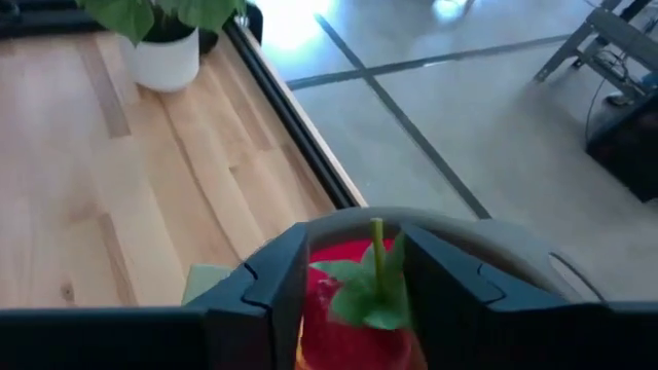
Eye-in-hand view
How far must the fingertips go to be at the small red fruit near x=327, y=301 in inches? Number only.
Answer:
0.9
